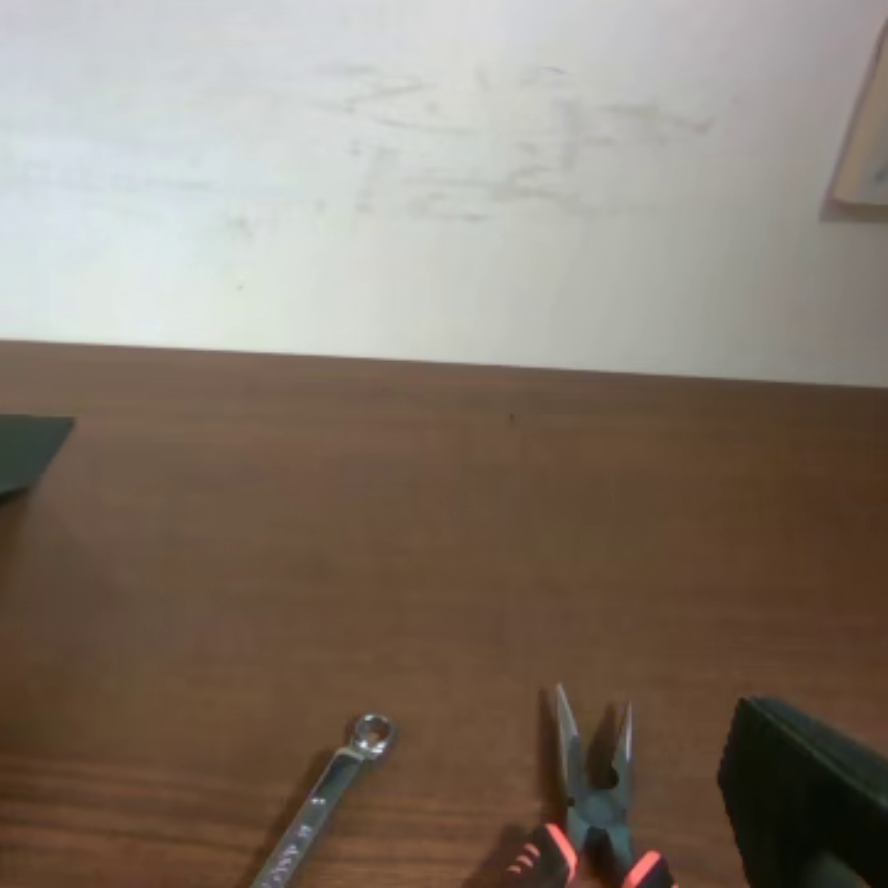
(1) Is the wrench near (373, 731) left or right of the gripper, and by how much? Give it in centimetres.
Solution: right: 1.4 centimetres
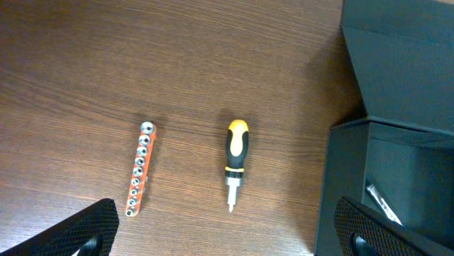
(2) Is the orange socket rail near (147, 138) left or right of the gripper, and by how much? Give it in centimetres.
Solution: left: 10.3 centimetres
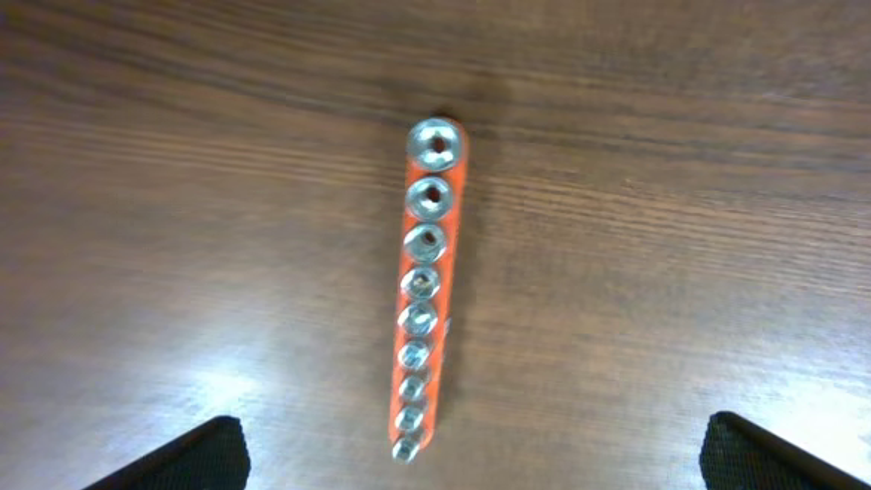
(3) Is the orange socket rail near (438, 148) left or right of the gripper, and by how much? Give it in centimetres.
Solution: left: 1.1 centimetres
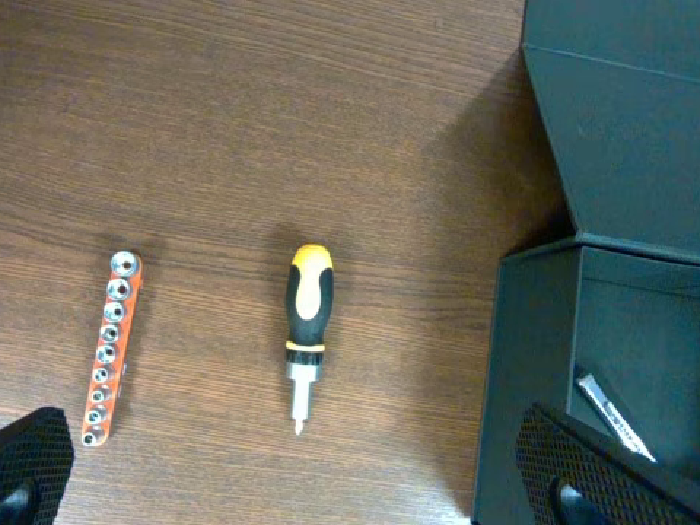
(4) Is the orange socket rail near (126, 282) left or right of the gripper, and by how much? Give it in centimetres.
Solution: left: 10.6 centimetres
